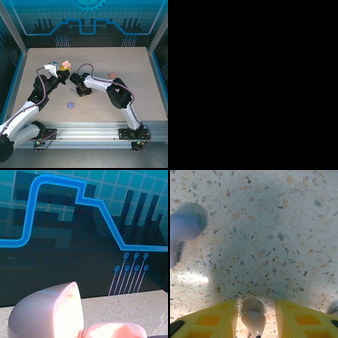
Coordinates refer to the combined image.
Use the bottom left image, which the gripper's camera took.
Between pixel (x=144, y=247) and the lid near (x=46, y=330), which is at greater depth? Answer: Pixel (x=144, y=247).
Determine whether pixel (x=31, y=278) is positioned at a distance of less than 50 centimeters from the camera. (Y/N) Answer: N.
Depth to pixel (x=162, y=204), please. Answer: Approximately 75.2 centimeters.
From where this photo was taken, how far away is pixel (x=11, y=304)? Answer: Approximately 65.4 centimeters.
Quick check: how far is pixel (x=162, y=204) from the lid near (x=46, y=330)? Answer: Approximately 73.6 centimeters.
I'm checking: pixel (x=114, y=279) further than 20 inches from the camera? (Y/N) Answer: Y.
